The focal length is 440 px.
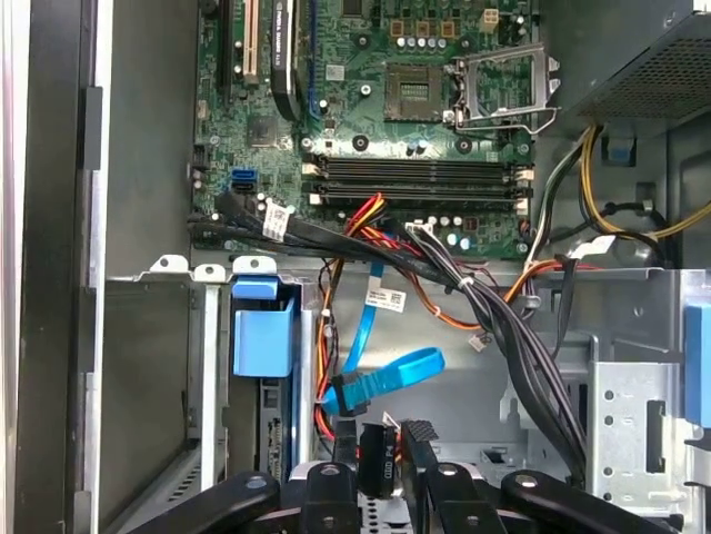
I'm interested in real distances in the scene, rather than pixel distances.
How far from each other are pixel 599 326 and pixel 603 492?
8.5 cm

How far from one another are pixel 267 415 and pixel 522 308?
0.19 m

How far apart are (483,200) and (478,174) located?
0.084 ft

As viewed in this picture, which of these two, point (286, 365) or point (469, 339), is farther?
point (469, 339)

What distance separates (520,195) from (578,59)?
0.09 meters

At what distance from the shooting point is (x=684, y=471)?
173mm

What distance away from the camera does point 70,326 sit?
159 mm

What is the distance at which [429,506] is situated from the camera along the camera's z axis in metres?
0.10

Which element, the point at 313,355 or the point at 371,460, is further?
the point at 313,355

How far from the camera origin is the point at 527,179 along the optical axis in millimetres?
303

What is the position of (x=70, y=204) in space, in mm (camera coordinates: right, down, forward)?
(-103, -25, 160)

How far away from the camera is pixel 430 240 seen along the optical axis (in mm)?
273

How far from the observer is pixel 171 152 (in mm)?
278

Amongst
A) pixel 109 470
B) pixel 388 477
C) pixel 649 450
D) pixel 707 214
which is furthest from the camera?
pixel 707 214

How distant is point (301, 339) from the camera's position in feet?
0.61

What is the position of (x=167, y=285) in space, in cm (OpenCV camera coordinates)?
(-12.0, 0.9, 28.5)

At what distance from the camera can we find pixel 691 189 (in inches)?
12.17

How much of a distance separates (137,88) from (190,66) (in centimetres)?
9.9

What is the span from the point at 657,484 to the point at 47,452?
0.23m

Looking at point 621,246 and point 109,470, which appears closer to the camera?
point 109,470

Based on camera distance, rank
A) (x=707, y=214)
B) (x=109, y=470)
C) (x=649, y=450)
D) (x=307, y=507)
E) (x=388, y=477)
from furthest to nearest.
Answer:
(x=707, y=214) → (x=109, y=470) → (x=649, y=450) → (x=388, y=477) → (x=307, y=507)

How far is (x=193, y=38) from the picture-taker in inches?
12.39

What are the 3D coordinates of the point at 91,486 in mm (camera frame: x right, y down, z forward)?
(-98, 81, 164)
